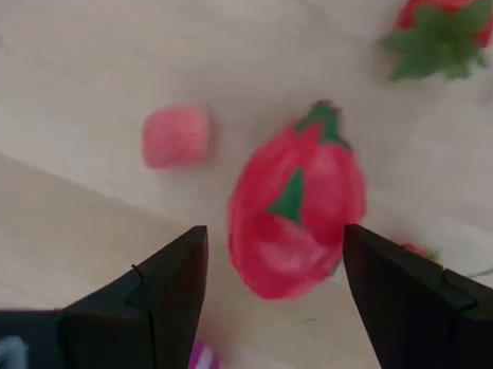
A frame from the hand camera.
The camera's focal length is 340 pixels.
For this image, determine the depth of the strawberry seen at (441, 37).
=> I'd say 11.7 centimetres.
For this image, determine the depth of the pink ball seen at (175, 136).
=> I'd say 13.4 centimetres.
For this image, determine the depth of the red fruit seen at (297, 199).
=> I'd say 11.3 centimetres.
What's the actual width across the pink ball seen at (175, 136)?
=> 2.7 centimetres, roughly.
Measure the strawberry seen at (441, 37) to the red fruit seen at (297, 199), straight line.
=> Approximately 7.5 centimetres.
